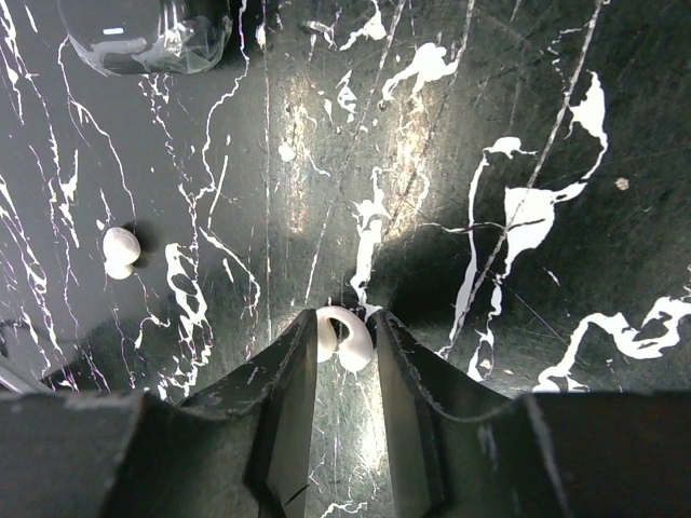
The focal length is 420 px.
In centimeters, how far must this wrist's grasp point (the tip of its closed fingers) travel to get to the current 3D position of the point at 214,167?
7.8

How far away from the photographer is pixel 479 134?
4.39 inches

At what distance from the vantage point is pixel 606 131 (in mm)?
97

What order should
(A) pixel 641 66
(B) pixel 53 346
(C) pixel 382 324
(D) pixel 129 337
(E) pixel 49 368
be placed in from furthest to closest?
(E) pixel 49 368 → (B) pixel 53 346 → (D) pixel 129 337 → (C) pixel 382 324 → (A) pixel 641 66

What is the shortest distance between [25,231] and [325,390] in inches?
9.08

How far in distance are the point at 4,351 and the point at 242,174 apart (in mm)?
390

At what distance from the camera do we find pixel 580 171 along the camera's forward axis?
0.103 meters

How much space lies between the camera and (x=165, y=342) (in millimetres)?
236

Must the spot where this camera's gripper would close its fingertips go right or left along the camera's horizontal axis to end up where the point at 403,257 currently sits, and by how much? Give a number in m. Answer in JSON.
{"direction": "right", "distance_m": 0.019}

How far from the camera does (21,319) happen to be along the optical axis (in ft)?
1.117

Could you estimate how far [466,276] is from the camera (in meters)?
0.130

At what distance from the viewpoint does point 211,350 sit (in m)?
0.217

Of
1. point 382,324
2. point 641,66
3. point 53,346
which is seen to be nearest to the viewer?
point 641,66

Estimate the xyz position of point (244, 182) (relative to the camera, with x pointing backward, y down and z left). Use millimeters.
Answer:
(-160, -31, 40)

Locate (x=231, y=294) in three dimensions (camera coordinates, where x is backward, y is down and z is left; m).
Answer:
(-0.190, 0.014, 0.053)

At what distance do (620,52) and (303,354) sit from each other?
0.323 ft

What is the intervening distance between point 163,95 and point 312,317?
4.17 inches

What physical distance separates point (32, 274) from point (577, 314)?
334mm

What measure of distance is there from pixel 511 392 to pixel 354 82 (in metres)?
0.109

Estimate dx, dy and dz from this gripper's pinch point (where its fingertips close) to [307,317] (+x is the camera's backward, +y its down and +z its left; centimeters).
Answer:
(1.6, -0.2, 1.2)

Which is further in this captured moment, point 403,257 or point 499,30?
point 403,257

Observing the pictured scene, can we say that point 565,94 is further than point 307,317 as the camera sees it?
No

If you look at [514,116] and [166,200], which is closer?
[514,116]

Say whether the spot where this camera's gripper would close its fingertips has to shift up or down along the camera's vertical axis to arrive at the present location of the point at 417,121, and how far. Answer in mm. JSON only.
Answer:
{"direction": "up", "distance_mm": 59}

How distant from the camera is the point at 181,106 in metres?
0.160

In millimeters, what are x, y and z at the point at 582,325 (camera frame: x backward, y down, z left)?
(-118, 17, -65)

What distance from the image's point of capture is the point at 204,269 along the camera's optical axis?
193 mm
